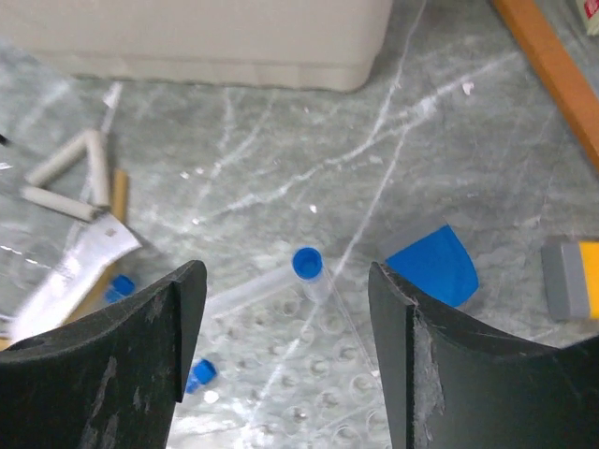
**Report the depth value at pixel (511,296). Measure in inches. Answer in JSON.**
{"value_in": 9.6}

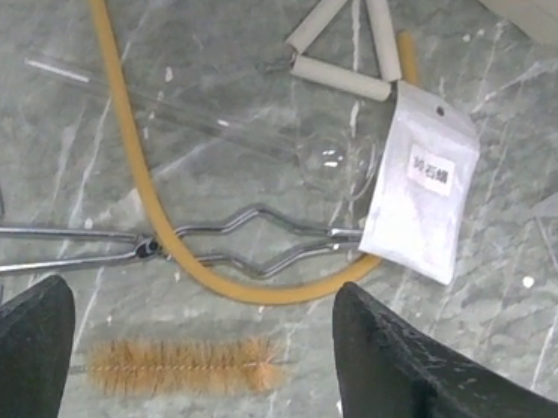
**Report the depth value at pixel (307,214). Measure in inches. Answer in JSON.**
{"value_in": 13.4}

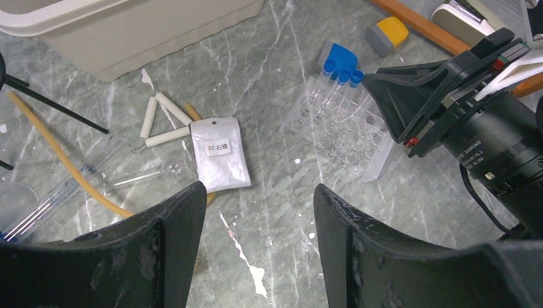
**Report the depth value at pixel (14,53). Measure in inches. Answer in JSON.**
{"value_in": 13.9}

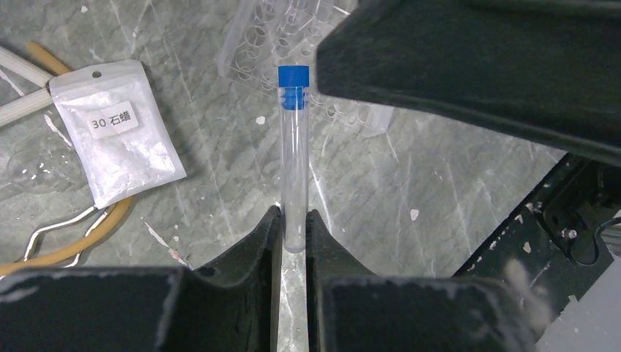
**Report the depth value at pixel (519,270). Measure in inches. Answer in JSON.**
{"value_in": 12.4}

